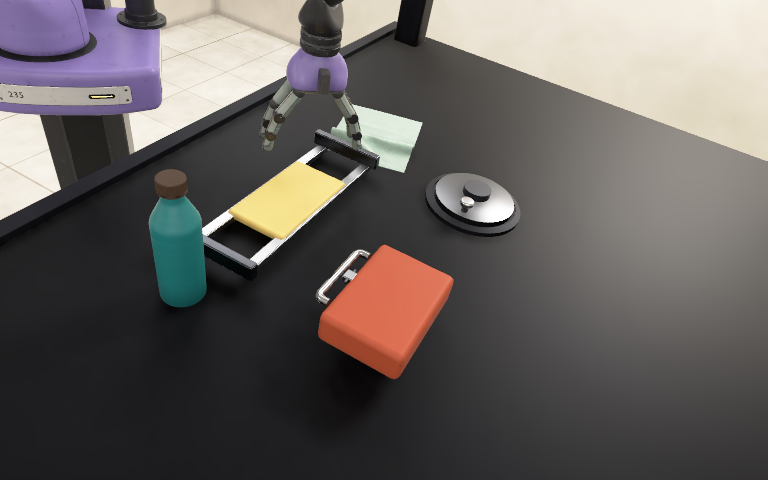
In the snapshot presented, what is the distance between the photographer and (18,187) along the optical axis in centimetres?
188.5

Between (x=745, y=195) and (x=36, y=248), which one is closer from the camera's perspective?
(x=36, y=248)

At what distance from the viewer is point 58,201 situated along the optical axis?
74.0 centimetres

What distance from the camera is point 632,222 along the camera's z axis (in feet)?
3.197

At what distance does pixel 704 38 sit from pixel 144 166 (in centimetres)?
237.2

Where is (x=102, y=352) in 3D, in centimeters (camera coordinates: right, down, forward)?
(-31.6, 12.6, 59.0)

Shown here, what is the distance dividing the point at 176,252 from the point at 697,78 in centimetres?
250.3

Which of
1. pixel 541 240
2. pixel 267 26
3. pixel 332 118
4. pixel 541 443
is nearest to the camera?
pixel 541 443

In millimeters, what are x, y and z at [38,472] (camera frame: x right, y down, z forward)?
(-320, 216, 487)

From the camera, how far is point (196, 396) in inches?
22.45

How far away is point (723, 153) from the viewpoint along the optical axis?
1269 mm

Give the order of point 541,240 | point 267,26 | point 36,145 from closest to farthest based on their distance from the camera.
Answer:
point 541,240
point 36,145
point 267,26

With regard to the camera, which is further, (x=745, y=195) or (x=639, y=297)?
(x=745, y=195)

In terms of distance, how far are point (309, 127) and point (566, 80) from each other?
198.0 centimetres

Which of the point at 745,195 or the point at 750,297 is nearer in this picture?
the point at 750,297

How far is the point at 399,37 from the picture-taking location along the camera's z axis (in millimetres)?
1442

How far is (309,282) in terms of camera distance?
28.48 inches

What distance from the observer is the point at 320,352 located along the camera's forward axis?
2.101 ft

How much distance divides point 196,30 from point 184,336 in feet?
9.853

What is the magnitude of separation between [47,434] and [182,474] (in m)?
0.139

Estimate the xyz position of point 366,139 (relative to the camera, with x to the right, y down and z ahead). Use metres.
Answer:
(-0.033, -0.192, 1.005)

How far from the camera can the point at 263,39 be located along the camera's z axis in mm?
3217

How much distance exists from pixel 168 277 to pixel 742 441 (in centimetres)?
72.6
